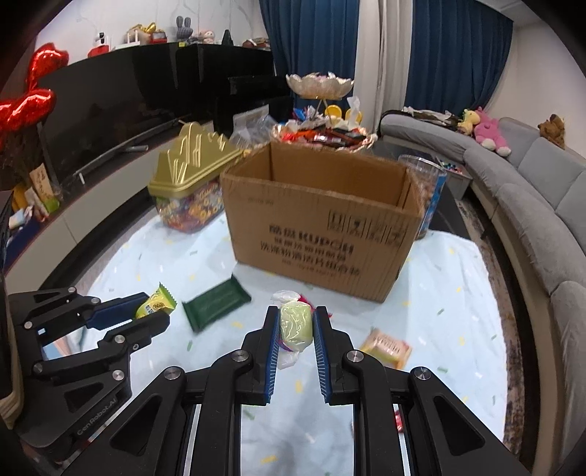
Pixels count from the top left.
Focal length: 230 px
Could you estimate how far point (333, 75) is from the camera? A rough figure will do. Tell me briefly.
About 0.57 metres from the camera.
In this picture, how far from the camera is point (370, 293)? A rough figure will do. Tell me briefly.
Depth: 0.29 metres.
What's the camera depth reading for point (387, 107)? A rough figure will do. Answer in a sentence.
The depth is 1.99 metres.
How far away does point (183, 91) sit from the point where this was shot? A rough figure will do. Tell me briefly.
1.31 metres or so.
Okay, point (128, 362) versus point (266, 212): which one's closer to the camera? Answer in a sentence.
That would be point (128, 362).
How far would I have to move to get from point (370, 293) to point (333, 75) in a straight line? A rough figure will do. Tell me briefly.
0.70 metres or so.
